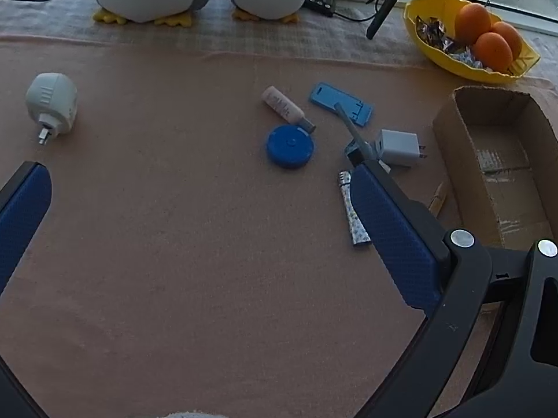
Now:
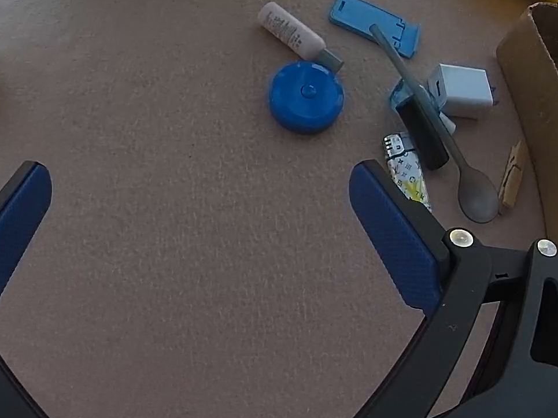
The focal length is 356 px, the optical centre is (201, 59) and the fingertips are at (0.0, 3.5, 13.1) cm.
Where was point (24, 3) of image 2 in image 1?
[95, 69]
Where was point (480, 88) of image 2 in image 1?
[411, 146]
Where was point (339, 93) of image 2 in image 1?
[311, 145]
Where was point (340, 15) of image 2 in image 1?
[317, 97]
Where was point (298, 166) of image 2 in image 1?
[282, 188]
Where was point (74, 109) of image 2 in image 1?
[138, 143]
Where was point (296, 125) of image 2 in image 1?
[283, 162]
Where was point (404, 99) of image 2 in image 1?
[351, 151]
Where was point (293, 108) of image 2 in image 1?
[281, 152]
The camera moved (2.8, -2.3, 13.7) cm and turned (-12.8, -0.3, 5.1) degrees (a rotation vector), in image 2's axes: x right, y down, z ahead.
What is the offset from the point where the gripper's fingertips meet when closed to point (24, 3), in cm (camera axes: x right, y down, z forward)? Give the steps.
In image 1: (95, 69)
Lens distortion: too large to triangulate
Depth by eye ≈ 29.8 cm
Right of the camera ≈ -16.4 cm
Down from the camera ≈ -5.2 cm
From the fingertips = (right, down, depth) - fingertips = (-16.4, -5.2, 29.8) - (0.0, 3.5, 13.1) = (-16.4, -8.7, 16.7) cm
Between the fingers? no
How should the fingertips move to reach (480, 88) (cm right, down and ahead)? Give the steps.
In image 1: (411, 146)
Lens distortion: too large to triangulate
Depth by eye ≈ 19.9 cm
Right of the camera ≈ 20.2 cm
Down from the camera ≈ 2.1 cm
From the fingertips = (right, down, depth) - fingertips = (20.2, 2.1, 19.9) - (0.0, 3.5, 13.1) = (20.2, -1.4, 6.8) cm
Between the fingers? no
